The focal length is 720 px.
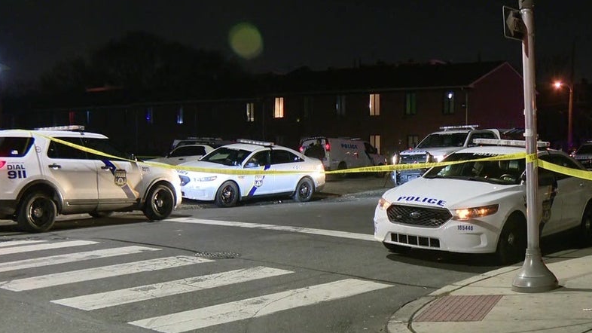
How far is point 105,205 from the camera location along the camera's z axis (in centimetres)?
1426

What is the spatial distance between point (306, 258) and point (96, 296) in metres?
3.34

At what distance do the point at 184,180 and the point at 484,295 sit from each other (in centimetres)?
1159

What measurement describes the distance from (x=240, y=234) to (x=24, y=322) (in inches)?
237

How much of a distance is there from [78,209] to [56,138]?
1.38m

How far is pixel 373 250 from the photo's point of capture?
11022mm

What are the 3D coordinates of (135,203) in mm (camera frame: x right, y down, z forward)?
(-3300, 754, 14892)

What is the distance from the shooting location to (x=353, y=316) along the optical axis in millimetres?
7202

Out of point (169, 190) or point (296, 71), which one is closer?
point (169, 190)

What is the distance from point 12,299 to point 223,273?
2.54 m

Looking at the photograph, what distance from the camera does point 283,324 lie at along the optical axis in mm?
6890

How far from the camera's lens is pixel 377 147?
166 feet

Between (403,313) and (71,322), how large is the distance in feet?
10.6

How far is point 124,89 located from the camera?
81088 millimetres

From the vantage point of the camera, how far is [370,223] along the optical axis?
14.5 m

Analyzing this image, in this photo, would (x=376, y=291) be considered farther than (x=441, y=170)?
No

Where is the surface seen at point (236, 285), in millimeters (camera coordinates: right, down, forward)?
(-711, 1415, 8550)

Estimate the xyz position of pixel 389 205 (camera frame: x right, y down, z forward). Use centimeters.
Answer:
(132, 55, 999)

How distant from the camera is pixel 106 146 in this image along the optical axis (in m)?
14.6

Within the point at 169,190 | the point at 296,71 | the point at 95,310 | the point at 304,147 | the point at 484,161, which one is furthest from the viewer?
the point at 296,71

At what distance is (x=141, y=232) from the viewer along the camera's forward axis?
13.2 meters

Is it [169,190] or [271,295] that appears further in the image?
[169,190]

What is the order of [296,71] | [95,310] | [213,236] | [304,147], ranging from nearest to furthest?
1. [95,310]
2. [213,236]
3. [304,147]
4. [296,71]
